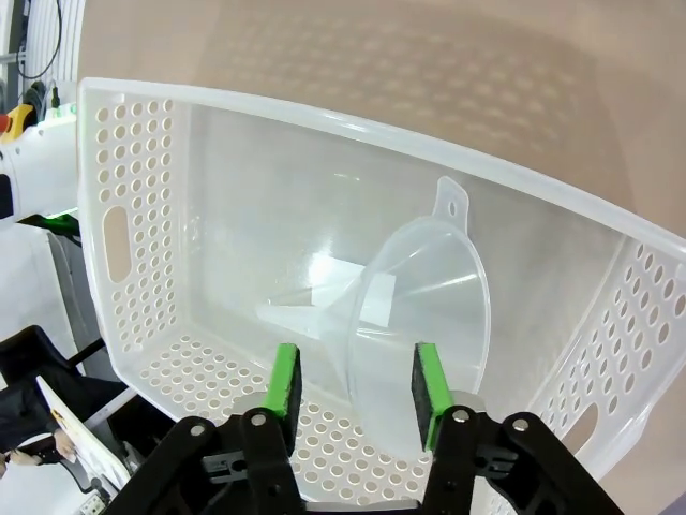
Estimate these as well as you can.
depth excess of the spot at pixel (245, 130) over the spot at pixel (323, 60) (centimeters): 3
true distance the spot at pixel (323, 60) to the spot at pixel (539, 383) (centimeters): 21
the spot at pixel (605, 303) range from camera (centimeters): 16
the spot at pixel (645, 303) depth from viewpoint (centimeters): 12
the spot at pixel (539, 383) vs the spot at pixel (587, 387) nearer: spot at pixel (587, 387)
